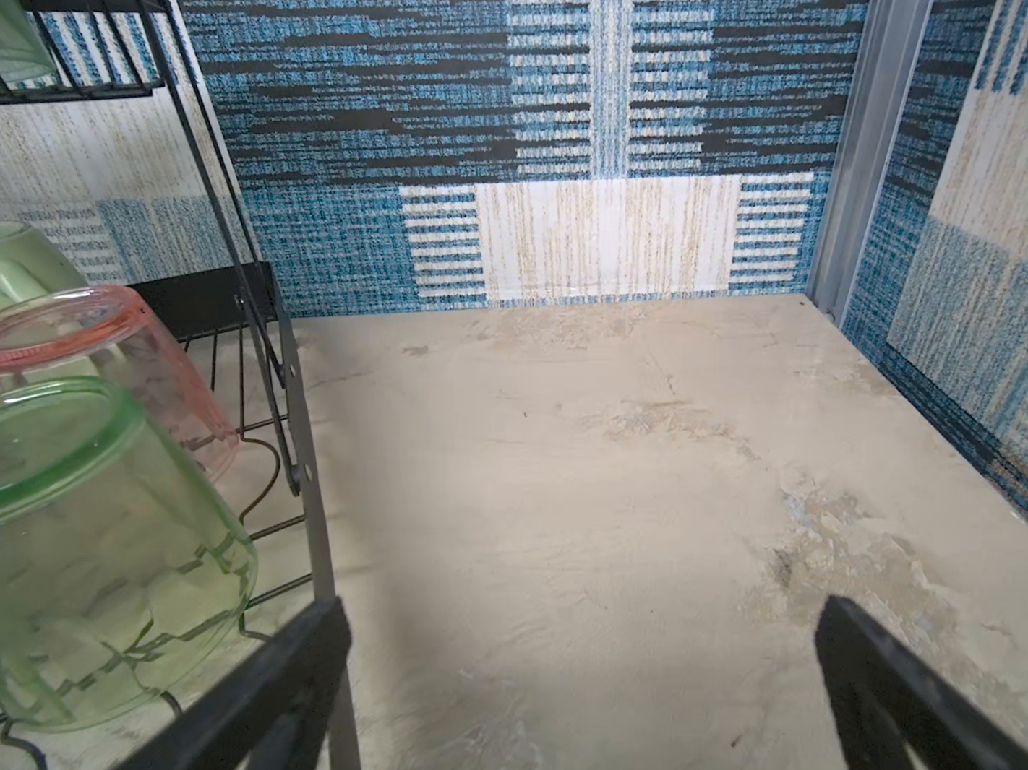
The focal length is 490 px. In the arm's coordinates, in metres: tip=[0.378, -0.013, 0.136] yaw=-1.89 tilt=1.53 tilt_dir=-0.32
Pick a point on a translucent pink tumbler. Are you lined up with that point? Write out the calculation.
Translucent pink tumbler: at (79, 331)
Where the gripper would land if it went straight down: below the image
Gap right in the image: about -0.231 m
Gap up in the image: about 0.139 m
Image right, in the arm's axes = (cos(yaw), sin(yaw)) = (cos(-1.89), sin(-1.89)) = (-0.314, -0.949)
Image up, in the arm's axes = (-sin(yaw), cos(yaw)) = (0.949, -0.314)
Move = gap right * image right + gap up * image up = -0.231 * (-0.314, -0.949) + 0.139 * (0.949, -0.314) = (0.204, 0.176) m
New position = tip + move = (0.378, -0.013) + (0.204, 0.176) = (0.582, 0.163) m
Length of the move = sqrt(0.204^2 + 0.176^2) = 0.269 m
Lined up (within 0.02 m)? 0.269 >= 0.02, so no
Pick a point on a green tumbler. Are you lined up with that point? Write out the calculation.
Green tumbler: at (75, 554)
Where the gripper would land if it went straight down: below the image
Gap right in the image: about -0.161 m
Gap up in the image: about 0.046 m
Image right, in the arm's axes = (cos(yaw), sin(yaw)) = (cos(-1.89), sin(-1.89)) = (-0.314, -0.949)
Image up, in the arm's axes = (-sin(yaw), cos(yaw)) = (0.949, -0.314)
Move = gap right * image right + gap up * image up = -0.161 * (-0.314, -0.949) + 0.046 * (0.949, -0.314) = (0.094, 0.138) m
New position = tip + move = (0.378, -0.013) + (0.094, 0.138) = (0.472, 0.125) m
Length of the move = sqrt(0.094^2 + 0.138^2) = 0.167 m
Lined up (within 0.02 m)? 0.167 >= 0.02, so no
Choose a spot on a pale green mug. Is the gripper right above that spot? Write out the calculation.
Pale green mug: at (12, 262)
Where the gripper would land if it went straight down: below the image
Gap right in the image: about -0.326 m
Gap up in the image: about 0.205 m
Image right, in the arm's axes = (cos(yaw), sin(yaw)) = (cos(-1.89), sin(-1.89)) = (-0.314, -0.949)
Image up, in the arm's axes = (-sin(yaw), cos(yaw)) = (0.949, -0.314)
Move = gap right * image right + gap up * image up = -0.326 * (-0.314, -0.949) + 0.205 * (0.949, -0.314) = (0.297, 0.245) m
New position = tip + move = (0.378, -0.013) + (0.297, 0.245) = (0.675, 0.232) m
Length of the move = sqrt(0.297^2 + 0.245^2) = 0.385 m
Lined up (within 0.02 m)? 0.385 >= 0.02, so no
